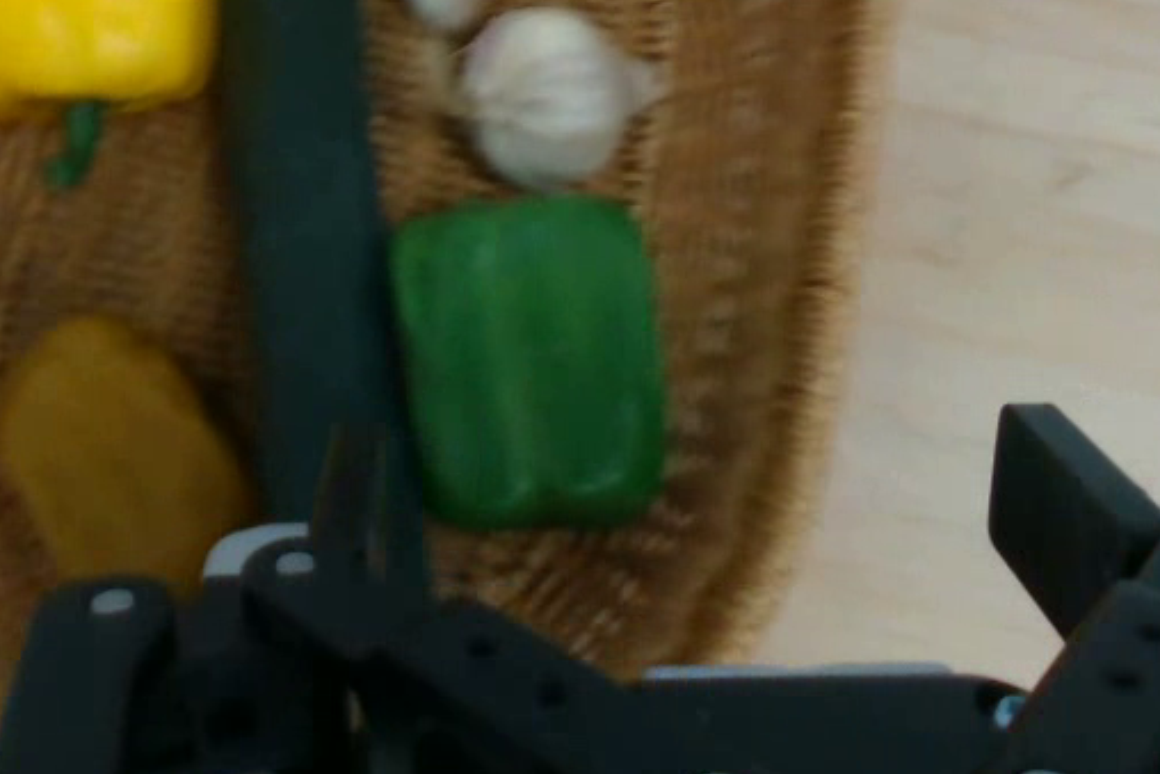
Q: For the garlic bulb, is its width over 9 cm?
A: nope
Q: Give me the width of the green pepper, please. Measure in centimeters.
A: I'd estimate 5.9 cm.
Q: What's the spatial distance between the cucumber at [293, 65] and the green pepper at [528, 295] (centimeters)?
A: Roughly 8.7 cm in a straight line.
